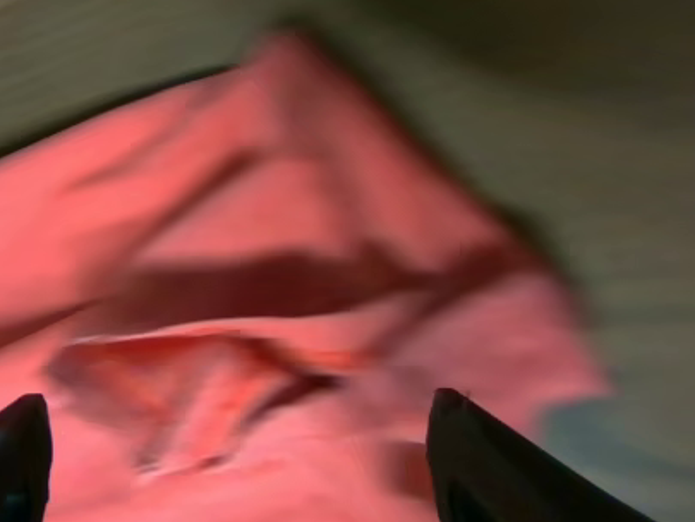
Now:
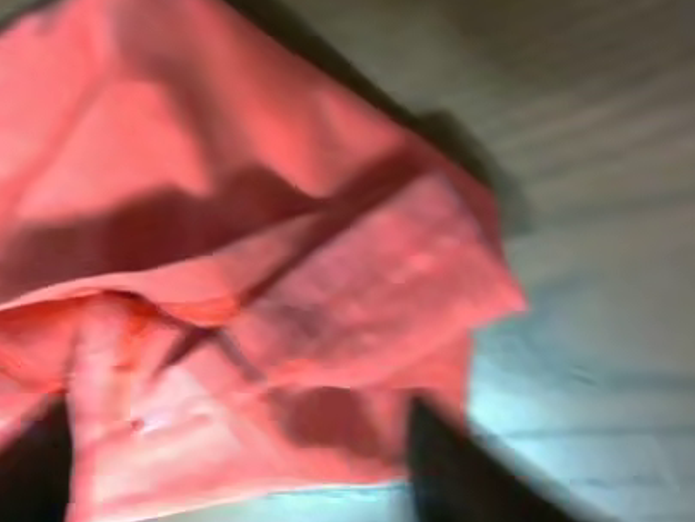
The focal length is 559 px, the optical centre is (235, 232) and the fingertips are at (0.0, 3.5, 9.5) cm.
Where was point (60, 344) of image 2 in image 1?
[175, 377]
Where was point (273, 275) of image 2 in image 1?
[390, 337]
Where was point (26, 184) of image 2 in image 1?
[154, 230]
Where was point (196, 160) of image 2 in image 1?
[328, 229]
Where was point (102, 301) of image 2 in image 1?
[225, 341]
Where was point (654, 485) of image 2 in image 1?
out of view
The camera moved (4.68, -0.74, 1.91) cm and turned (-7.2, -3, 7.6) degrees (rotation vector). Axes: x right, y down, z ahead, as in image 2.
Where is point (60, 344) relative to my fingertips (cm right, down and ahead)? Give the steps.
Match in image 1: (175, 377)
Lens distortion: small
With the camera's turn undone = (175, 377) rotated by (7.2, 3, -7.6) degrees = (220, 308)
Parallax in x = 220 - 60 = 160 px
Pixels from centre = 220 - 235 = -15 px
Depth = (focal length · move right - pixels from centre · move ahead) / parallax = (559 · 4.68 - (-15) · 1.91) / 160 = (2616.12 - (-28.65)) / 160 = 2644.77 / 160 = 16.5 cm
Right of the camera = (x - centre x) · depth / focal length = (60 - 235) · 16.5 / 559 = -5.2 cm
Down from the camera = (y - centre y) · depth / focal length = (344 - 232) · 16.5 / 559 = 3.3 cm
Offset = (right, down, depth) - fingertips = (-5.2, 3.3, 16.5) - (0.0, 3.5, 9.5) = (-5.2, -0.2, 7.0) cm
Between the fingers? no
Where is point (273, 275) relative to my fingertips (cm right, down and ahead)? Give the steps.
Match in image 1: (390, 337)
Lens distortion: small
With the camera's turn undone = (390, 337) rotated by (7.2, 3, -7.6) degrees = (428, 244)
Parallax in x = 428 - 273 = 155 px
Pixels from centre = 428 - 235 = 193 px
Depth = (focal length · move right - pixels from centre · move ahead) / parallax = (559 · 4.68 - 193 · 1.91) / 155 = (2616.12 - 368.63) / 155 = 2247.49 / 155 = 14.5 cm
Right of the camera = (x - centre x) · depth / focal length = (273 - 235) · 14.5 / 559 = 1.0 cm
Down from the camera = (y - centre y) · depth / focal length = (275 - 232) · 14.5 / 559 = 1.1 cm
Offset = (right, down, depth) - fingertips = (1.0, 1.1, 14.5) - (0.0, 3.5, 9.5) = (1.0, -2.4, 5.0) cm
Between the fingers? no
